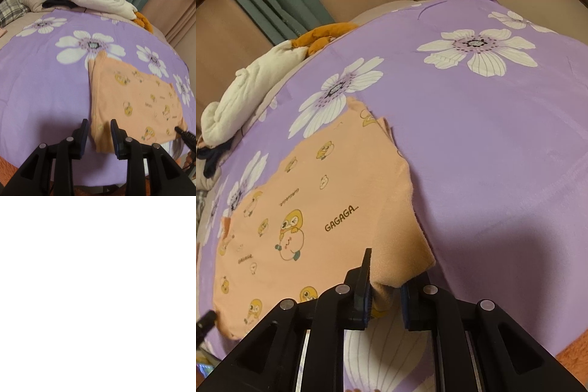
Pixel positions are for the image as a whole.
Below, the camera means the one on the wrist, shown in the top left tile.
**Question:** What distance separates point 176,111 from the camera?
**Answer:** 9.6 inches.

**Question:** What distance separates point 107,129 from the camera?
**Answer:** 5.4 inches.

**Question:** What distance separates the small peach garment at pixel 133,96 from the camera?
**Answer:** 7.5 inches.

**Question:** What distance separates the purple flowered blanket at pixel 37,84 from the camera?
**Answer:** 6.1 inches.

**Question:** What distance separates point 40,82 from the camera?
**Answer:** 6.3 inches.

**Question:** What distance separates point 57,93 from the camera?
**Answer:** 6.4 inches.

